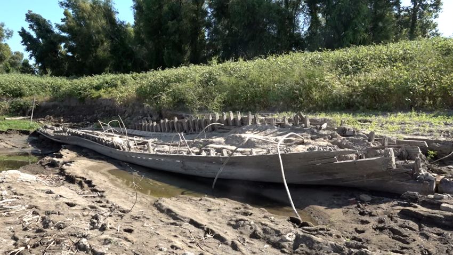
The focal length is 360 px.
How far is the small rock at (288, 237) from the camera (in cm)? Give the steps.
Edge pixels: (281, 237), (295, 237)
Physical span ≈ 17.6 cm
Apparent span = 295 - 281 = 14 px
Depth = focal length · physical span / apparent span = 360 · 17.6 / 14 = 452.6 cm
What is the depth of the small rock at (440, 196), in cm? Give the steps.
Edge pixels: (433, 195), (449, 197)
Physical span ≈ 21.4 cm
Apparent span = √((449 - 433)² + (197 - 195)²) = 16 px
Depth = focal length · physical span / apparent span = 360 · 21.4 / 16 = 481.5 cm
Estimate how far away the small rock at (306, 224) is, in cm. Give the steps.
Edge pixels: (299, 225), (313, 225)
Physical span ≈ 19.1 cm
Apparent span = 313 - 299 = 14 px
Depth = focal length · physical span / apparent span = 360 · 19.1 / 14 = 491.1 cm
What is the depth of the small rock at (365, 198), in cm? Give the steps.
Edge pixels: (358, 196), (371, 199)
Physical span ≈ 20.8 cm
Apparent span = √((371 - 358)² + (199 - 196)²) = 13 px
Depth = focal length · physical span / apparent span = 360 · 20.8 / 13 = 576.0 cm
